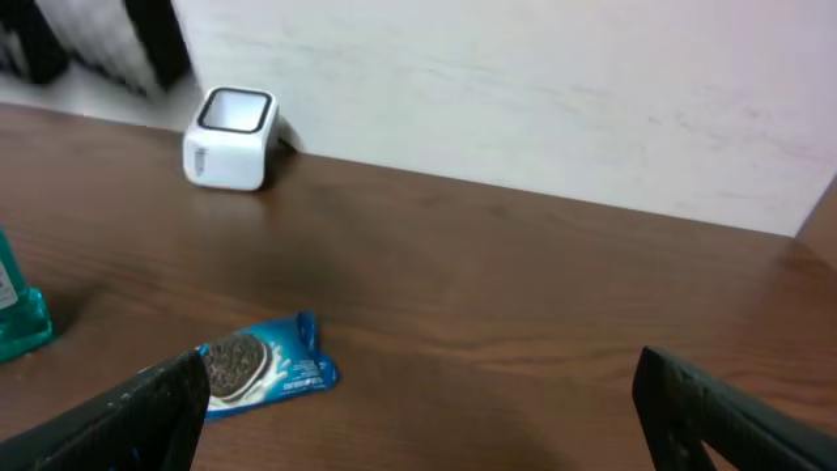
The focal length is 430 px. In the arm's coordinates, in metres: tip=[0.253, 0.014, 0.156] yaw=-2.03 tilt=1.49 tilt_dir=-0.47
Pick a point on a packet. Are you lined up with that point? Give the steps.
Packet: at (268, 365)
Spot straight below the gripper: below the picture
Error right in the picture: about -0.074 m
Error up in the picture: about 0.117 m
Picture right, in the arm's axes = (cos(yaw), sin(yaw)) = (cos(-2.03), sin(-2.03)) = (-0.443, -0.896)
Picture up, in the arm's axes = (-sin(yaw), cos(yaw)) = (0.896, -0.443)
Move = error right * picture right + error up * picture up = -0.074 * (-0.443, -0.896) + 0.117 * (0.896, -0.443) = (0.138, 0.014) m
New position = tip + move = (0.253, 0.014) + (0.138, 0.014) = (0.391, 0.028) m
Distance to move = sqrt(0.138^2 + 0.014^2) = 0.139 m
Lined up (within 0.02 m)? 0.139 >= 0.02, so no
